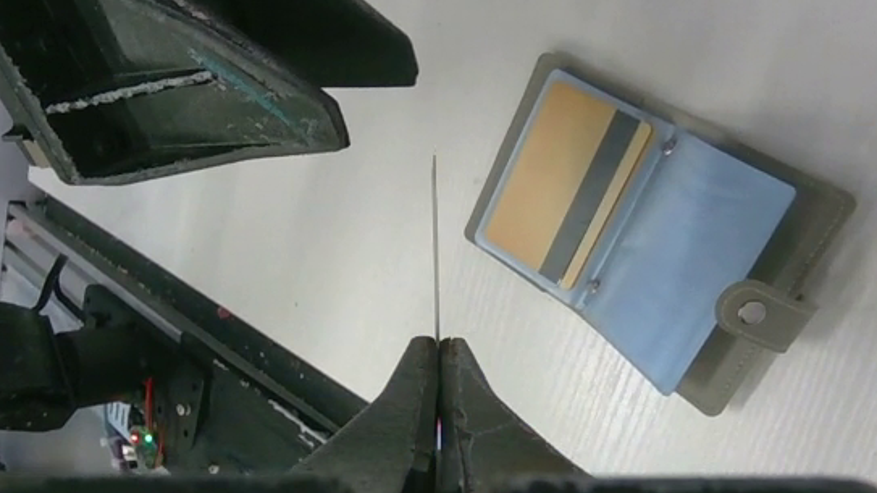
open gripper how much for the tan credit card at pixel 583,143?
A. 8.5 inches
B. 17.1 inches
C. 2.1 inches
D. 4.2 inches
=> C
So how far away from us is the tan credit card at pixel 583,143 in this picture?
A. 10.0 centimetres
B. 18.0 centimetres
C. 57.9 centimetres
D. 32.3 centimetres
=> D
